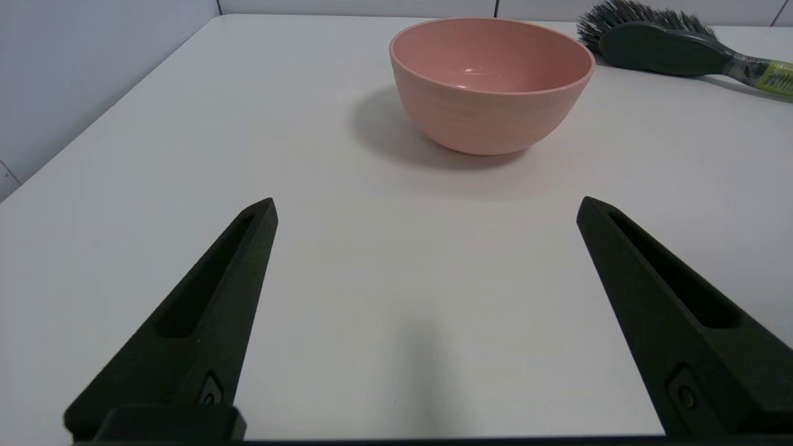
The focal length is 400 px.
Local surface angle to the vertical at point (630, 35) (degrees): 4
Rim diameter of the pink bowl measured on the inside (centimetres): 14.0
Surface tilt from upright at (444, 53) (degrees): 19
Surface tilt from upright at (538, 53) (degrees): 12
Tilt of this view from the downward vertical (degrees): 47
